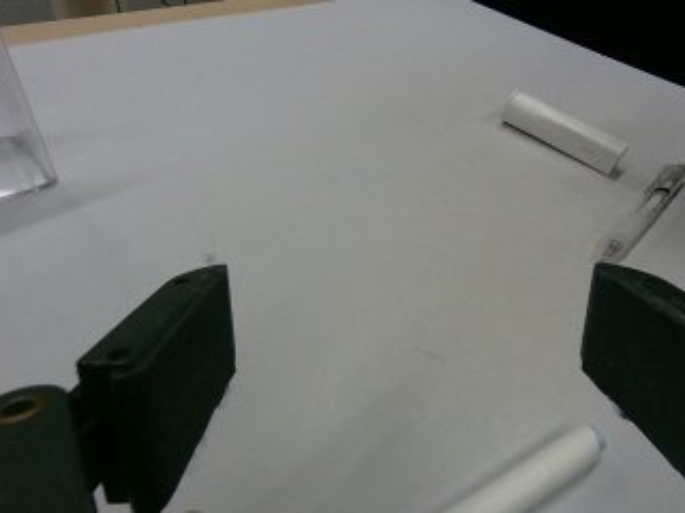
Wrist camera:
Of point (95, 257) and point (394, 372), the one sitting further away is point (95, 257).
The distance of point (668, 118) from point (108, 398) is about 484 millimetres.
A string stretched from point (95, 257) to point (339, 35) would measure 334 millimetres.
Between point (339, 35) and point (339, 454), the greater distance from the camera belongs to point (339, 35).
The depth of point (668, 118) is 395 millimetres.
